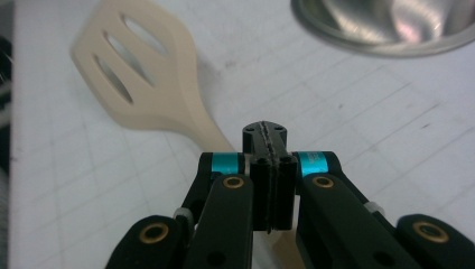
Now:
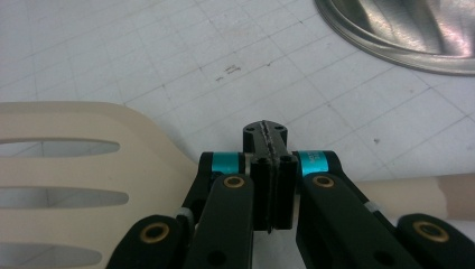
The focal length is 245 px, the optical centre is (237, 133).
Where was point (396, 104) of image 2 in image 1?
[361, 81]
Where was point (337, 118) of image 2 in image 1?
[315, 94]
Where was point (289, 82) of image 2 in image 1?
[276, 72]
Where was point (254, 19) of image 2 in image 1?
[246, 28]
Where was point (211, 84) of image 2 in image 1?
[213, 78]
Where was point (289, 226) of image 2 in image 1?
on the gripper
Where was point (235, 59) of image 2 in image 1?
[232, 59]
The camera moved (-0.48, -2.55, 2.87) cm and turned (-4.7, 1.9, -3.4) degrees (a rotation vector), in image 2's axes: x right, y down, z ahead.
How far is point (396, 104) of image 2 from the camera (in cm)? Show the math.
Same point in image 1: (361, 81)
Lens distortion: small
Without the rotation = (361, 81) rotated by (4.7, -1.9, 3.4) degrees = (357, 68)
Shift in x = 357 − 396 = -39 px
Pixels from centre = 357 − 237 = 120 px
Depth = (focal length × move right − pixels from centre × move ahead) / shift = (245 × (-0.48) − 120 × 2.87) / (-39) = (-117.6 − 344.4) / (-39) = -462 / (-39) = 11.8 cm
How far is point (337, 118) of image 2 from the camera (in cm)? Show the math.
Same point in image 1: (315, 94)
Lens distortion: small
Without the rotation = (315, 94) rotated by (4.7, -1.9, 3.4) degrees = (310, 78)
Shift in y = 78 − 118 = -40 px
Pixels from centre = 78 − 133 = -55 px
Depth = (focal length × move down − pixels from centre × move ahead) / shift = (245 × (-2.55) − (-55) × 2.87) / (-40) = (-624.75 − (-157.85)) / (-40) = -466.9 / (-40) = 11.7 cm
